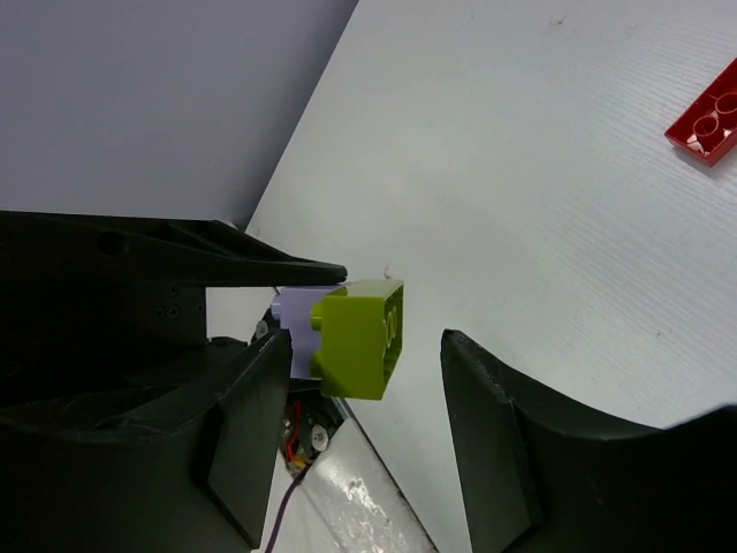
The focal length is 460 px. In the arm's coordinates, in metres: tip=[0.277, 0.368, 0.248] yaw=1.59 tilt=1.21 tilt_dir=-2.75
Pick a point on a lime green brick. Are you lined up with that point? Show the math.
Lime green brick: at (361, 336)
Where the gripper would land, going straight down: (364, 338)
Error right in the picture ≈ 0.006 m
Error up in the picture ≈ 0.000 m
Picture right, in the arm's axes = (cos(yaw), sin(yaw)) = (cos(1.59), sin(1.59)) = (-0.019, 1.000)
Picture up, in the arm's axes = (-sin(yaw), cos(yaw)) = (-1.000, -0.019)
Move = error right · picture right + error up · picture up = 0.006 · (-0.019, 1.000) + 0.000 · (-1.000, -0.019) = (0.000, 0.006) m
Goal = tip + move = (0.277, 0.368) + (0.000, 0.006) = (0.277, 0.374) m
Length of the move = √(0.000² + 0.006²) = 0.006 m
Lined up (within 0.02 m)? 0.006 < 0.02, so yes
